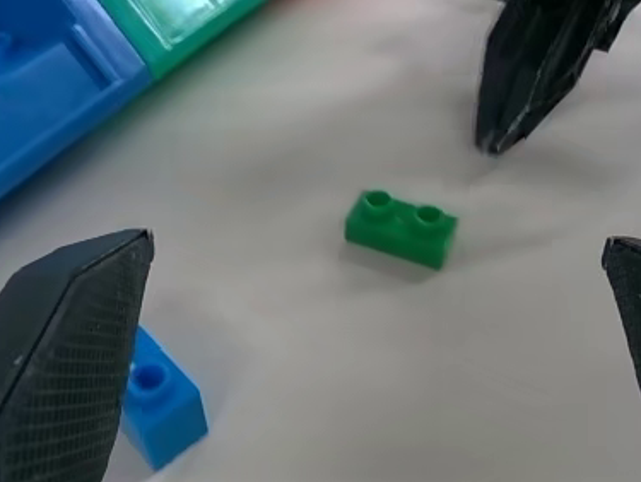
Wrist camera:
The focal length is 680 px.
Along the camera's viewing axis, the spot at [585, 156] is 237 millimeters out.
The scene depth at the spot at [424, 342] is 185 millimeters.
Measured point to point, the spot at [332, 111] and the spot at [424, 342] are 111 millimeters apart.
The depth of the spot at [563, 99] is 239 millimeters.
The spot at [332, 111] has a depth from the camera of 261 millimeters.
The distance from the spot at [585, 156] to the spot at [510, 93] is 36 millimeters.
